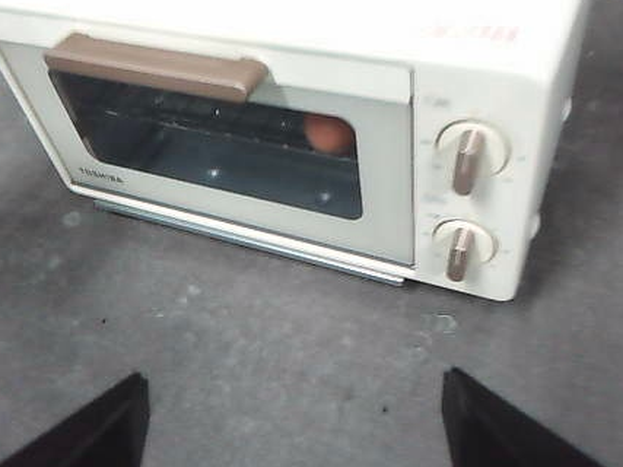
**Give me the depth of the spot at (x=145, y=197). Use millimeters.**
514 millimeters

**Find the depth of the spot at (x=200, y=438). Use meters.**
0.413 meters

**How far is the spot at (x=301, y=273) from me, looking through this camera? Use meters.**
0.493 meters

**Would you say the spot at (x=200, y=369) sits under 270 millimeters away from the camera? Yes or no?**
No

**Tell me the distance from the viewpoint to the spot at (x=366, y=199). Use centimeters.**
40.9 centimeters

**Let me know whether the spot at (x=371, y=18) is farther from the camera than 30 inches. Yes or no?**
No

